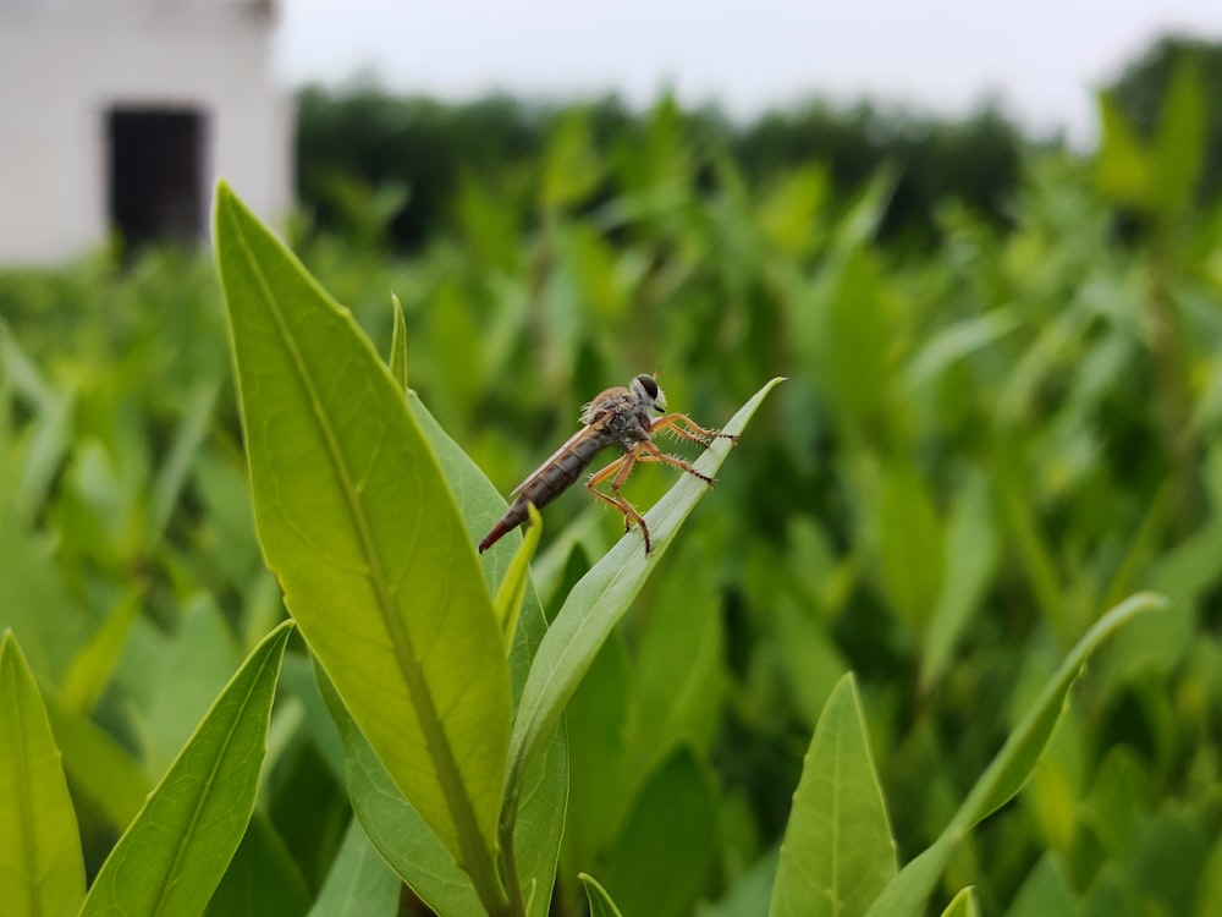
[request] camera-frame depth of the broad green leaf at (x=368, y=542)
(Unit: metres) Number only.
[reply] 0.164
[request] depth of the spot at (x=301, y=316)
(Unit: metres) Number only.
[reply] 0.158
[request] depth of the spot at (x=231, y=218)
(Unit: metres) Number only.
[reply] 0.158
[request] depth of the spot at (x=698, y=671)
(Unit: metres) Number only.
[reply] 0.239
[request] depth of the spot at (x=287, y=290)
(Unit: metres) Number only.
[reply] 0.158
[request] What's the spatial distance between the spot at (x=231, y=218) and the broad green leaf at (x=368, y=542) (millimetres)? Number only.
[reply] 31
